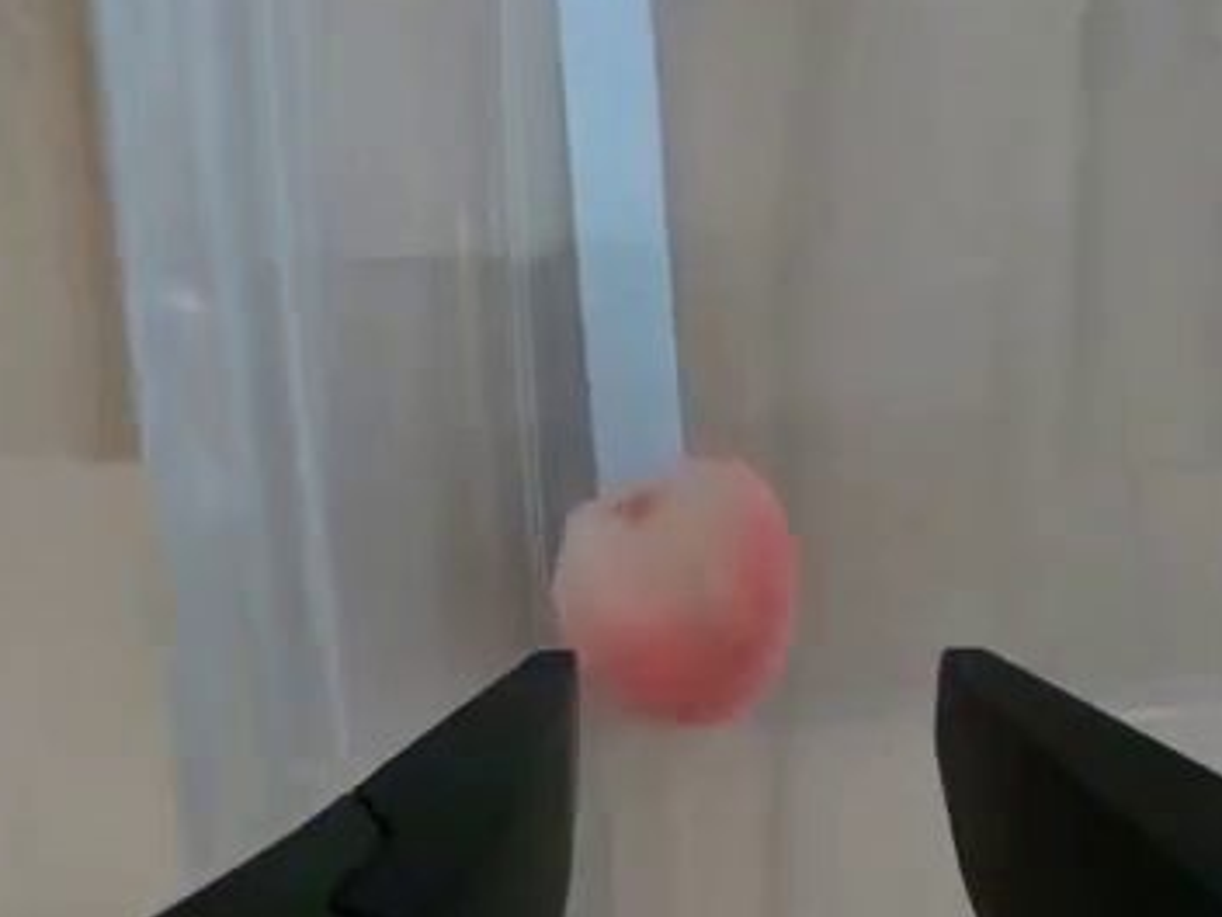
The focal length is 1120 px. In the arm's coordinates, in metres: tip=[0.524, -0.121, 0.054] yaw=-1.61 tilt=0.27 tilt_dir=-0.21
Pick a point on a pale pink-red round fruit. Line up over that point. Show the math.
Pale pink-red round fruit: pixel (682, 550)
Going straight down, the gripper lands at: (738, 614)
Gap right in the image ~ -0.007 m
Gap up in the image ~ 0.009 m
Image right, in the arm's axes = (cos(yaw), sin(yaw)) = (cos(-1.61), sin(-1.61)) = (-0.039, -0.999)
Image up, in the arm's axes = (-sin(yaw), cos(yaw)) = (0.999, -0.039)
Move = gap right * image right + gap up * image up = -0.007 * (-0.039, -0.999) + 0.009 * (0.999, -0.039) = (0.009, 0.007) m
Target = tip + move = (0.524, -0.121) + (0.009, 0.007) = (0.533, -0.114) m
Distance to move = sqrt(0.009**2 + 0.007**2) = 0.011 m
Lined up to begin with (within 0.02 m)? 0.011 < 0.02, so yes
